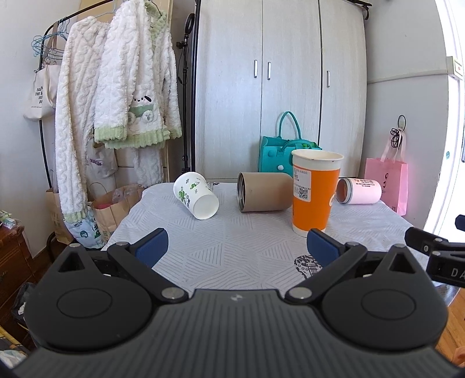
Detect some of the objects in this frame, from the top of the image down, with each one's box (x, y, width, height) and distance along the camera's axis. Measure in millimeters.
1. white wardrobe: [195, 0, 171, 180]; 1007 mm
2. white fluffy jacket: [94, 0, 87, 148]; 706 mm
3. white fluffy jacket: [55, 17, 54, 206]; 641 mm
4. teal handbag: [258, 111, 63, 65]; 968 mm
5. pink paper bag: [364, 129, 44, 87]; 862 mm
6. white tote bag: [87, 139, 31, 40]; 1126 mm
7. orange paper cup: [292, 149, 52, 88]; 293 mm
8. brown cylindrical container: [237, 172, 56, 40]; 388 mm
9. white paper cup: [174, 172, 45, 48]; 385 mm
10. pink cylindrical container: [336, 178, 46, 26]; 442 mm
11. brown paper bag: [92, 185, 52, 57]; 899 mm
12. brown paper bag: [46, 189, 28, 56]; 1005 mm

